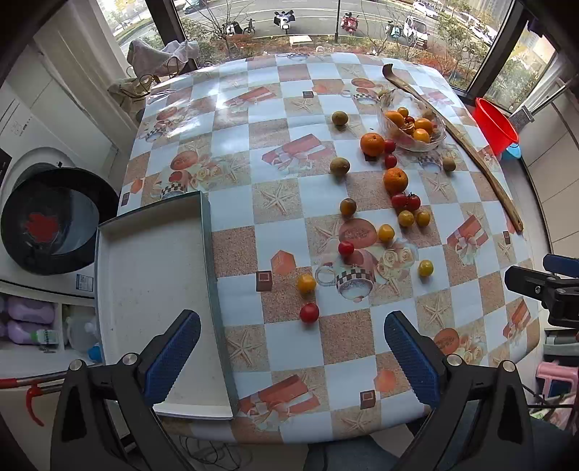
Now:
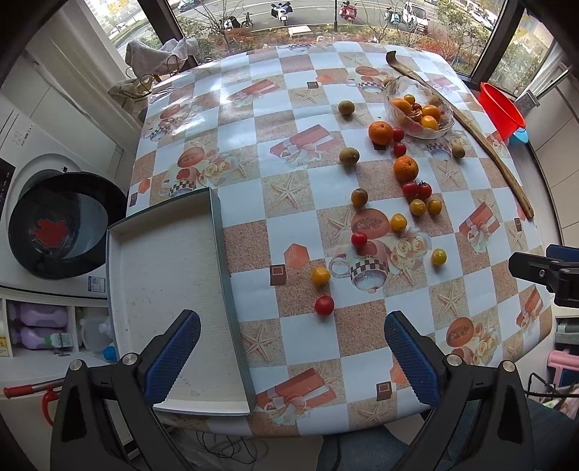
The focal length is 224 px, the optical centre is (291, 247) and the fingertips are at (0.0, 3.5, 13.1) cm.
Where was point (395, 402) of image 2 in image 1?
[379, 411]
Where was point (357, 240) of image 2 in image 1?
[344, 249]
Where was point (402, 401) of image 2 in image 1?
[386, 410]
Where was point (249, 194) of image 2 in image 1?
[238, 199]
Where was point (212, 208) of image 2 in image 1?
[202, 212]
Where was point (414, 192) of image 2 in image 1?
[403, 204]
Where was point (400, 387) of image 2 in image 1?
[384, 395]
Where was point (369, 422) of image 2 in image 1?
[353, 431]
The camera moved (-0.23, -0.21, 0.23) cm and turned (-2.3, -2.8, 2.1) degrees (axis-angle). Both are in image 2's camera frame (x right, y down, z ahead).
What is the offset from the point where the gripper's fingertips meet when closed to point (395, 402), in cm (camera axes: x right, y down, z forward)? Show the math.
In image 1: (379, 411)
Lens distortion: too large to triangulate
Depth by eye ≈ 21.6 cm
Right of the camera ≈ 13.5 cm
Down from the camera ≈ 20.2 cm
From the fingertips = (right, down, depth) − fingertips = (13.5, 20.2, 21.6) − (0.0, 3.5, 13.1) = (13.5, 16.7, 8.5) cm
Between the fingers? no
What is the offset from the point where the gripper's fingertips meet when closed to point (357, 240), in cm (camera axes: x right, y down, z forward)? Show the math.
In image 1: (344, 249)
Lens distortion: small
Corrected for the turn = (344, 249) rotated by (2.3, 2.8, -2.1) degrees = (356, 238)
Disparity in y = 238 − 240 = -2 px, too small to triangulate
Depth by eye ≈ 25.9 cm
Right of the camera ≈ 7.9 cm
Down from the camera ≈ -0.9 cm
From the fingertips = (right, down, depth) − fingertips = (7.9, -0.9, 25.9) − (0.0, 3.5, 13.1) = (7.9, -4.4, 12.8) cm
Between the fingers? no
